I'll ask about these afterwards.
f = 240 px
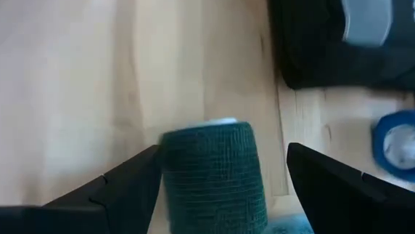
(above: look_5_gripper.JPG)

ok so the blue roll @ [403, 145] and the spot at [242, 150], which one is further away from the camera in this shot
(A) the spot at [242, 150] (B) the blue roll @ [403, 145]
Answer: B
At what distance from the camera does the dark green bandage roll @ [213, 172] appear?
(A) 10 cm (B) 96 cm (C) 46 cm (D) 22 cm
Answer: A
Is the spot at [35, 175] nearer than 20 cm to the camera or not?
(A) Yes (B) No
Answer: A
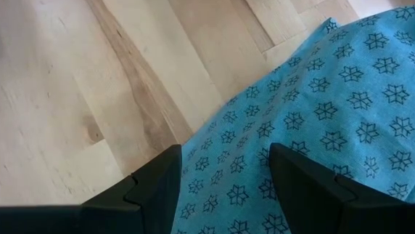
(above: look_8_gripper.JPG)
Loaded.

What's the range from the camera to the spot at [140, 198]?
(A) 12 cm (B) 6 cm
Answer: B
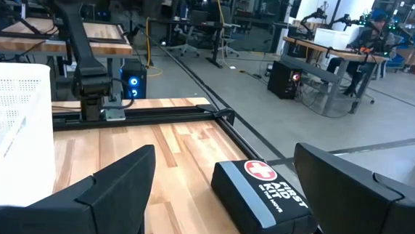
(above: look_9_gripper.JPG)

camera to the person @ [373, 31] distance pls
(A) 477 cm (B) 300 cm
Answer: B
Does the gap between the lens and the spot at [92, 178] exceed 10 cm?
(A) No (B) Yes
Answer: A
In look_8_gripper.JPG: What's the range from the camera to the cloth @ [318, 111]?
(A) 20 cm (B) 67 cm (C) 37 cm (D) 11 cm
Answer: D
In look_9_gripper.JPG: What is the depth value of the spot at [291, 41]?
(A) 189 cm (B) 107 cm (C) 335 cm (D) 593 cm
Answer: C
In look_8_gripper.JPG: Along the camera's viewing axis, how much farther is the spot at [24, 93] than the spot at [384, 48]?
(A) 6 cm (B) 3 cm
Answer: A
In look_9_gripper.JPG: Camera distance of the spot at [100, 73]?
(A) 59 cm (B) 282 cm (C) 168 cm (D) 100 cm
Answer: A
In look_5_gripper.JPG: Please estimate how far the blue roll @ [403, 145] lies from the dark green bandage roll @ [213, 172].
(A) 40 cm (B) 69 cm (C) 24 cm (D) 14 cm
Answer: D
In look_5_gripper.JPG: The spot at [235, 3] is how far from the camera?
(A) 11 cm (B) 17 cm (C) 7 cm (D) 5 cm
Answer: B
